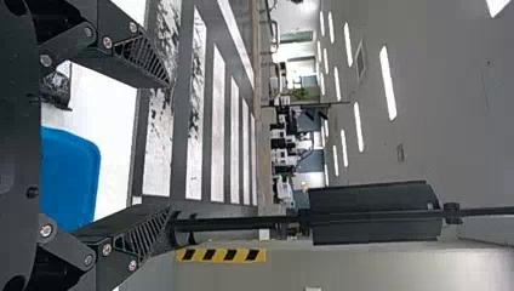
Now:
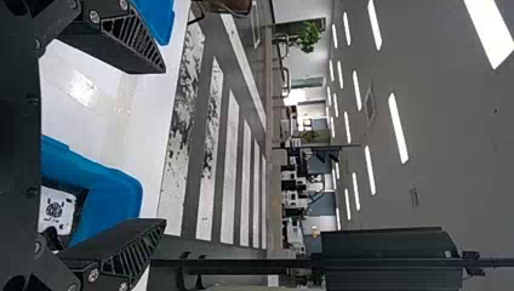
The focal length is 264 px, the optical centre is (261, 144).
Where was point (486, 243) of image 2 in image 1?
[464, 193]
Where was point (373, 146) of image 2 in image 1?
[363, 102]
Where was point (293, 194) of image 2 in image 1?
[283, 152]
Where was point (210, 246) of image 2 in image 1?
[201, 205]
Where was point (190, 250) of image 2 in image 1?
[181, 209]
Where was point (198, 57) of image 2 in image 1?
[176, 7]
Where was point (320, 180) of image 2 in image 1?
[309, 137]
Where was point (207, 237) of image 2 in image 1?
[197, 196]
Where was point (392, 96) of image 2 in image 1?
[383, 50]
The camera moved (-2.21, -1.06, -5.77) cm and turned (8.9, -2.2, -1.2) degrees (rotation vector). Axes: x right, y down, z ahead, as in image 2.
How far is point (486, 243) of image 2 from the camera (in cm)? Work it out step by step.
Match in image 1: (464, 193)
Lens distortion: small
Without the rotation = (464, 193) rotated by (-8.9, 2.2, 1.2) degrees = (489, 244)
Parallax in x = 489 − 486 = 3 px, too small to triangulate
Depth by eye ≈ 240.7 cm
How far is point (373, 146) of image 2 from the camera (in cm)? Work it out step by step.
Match in image 1: (363, 102)
Lens distortion: small
Without the rotation = (363, 102) rotated by (-8.9, 2.2, 1.2) degrees = (374, 145)
Parallax in x = 374 − 373 = 1 px, too small to triangulate
Depth by eye ≈ 614.7 cm
